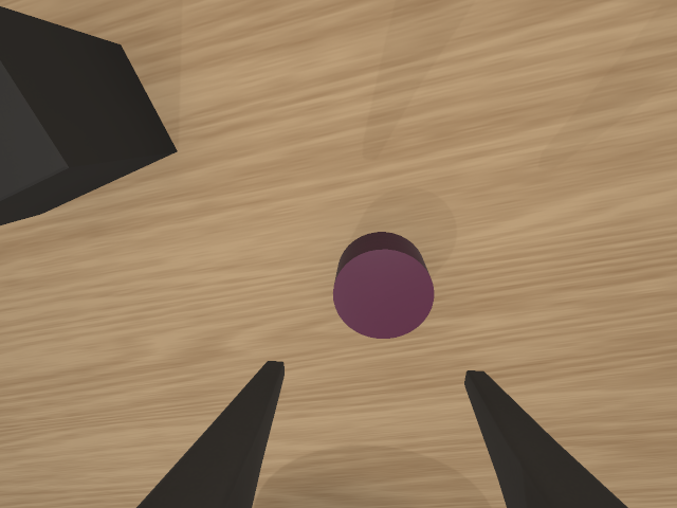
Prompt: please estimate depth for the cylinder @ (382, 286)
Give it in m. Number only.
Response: 0.177

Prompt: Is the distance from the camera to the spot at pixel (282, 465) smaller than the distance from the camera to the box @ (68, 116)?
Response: no

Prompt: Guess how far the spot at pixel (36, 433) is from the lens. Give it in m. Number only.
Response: 0.283

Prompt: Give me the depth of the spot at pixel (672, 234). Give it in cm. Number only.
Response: 18.4

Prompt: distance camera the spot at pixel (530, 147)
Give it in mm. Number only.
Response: 174

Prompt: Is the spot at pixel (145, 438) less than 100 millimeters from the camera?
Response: no

